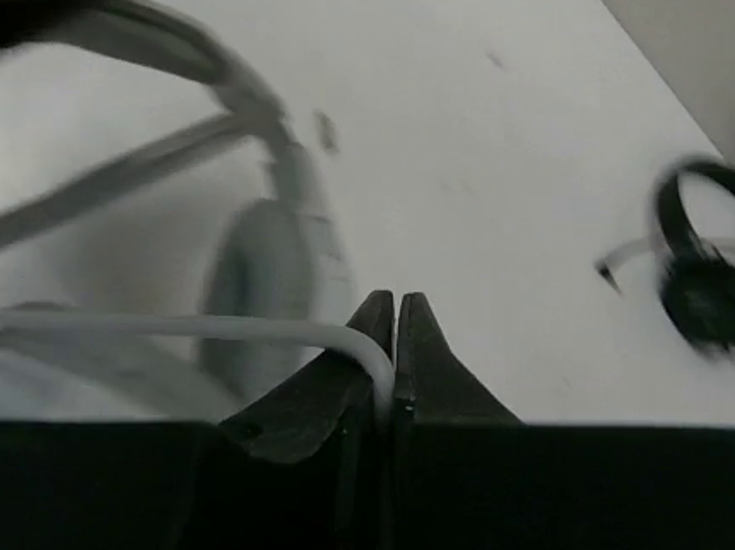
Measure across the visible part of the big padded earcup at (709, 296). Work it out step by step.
Real size ≈ 7.5 cm
Endpoints: (704, 347), (714, 258)
Size in the image = sqrt((714 - 704)^2 + (347 - 258)^2) = 90 px
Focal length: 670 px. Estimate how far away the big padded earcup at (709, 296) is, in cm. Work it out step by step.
Distance = focal length * real size / size in the image = 670 * 7.5 / 90 = 55.8 cm
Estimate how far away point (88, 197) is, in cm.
41.6
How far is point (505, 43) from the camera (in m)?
0.574
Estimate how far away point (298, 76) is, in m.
0.492
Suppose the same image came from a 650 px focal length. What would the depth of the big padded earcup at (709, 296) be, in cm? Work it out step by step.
Distance = focal length * real size / size in the image = 650 * 7.5 / 90 = 54.2 cm
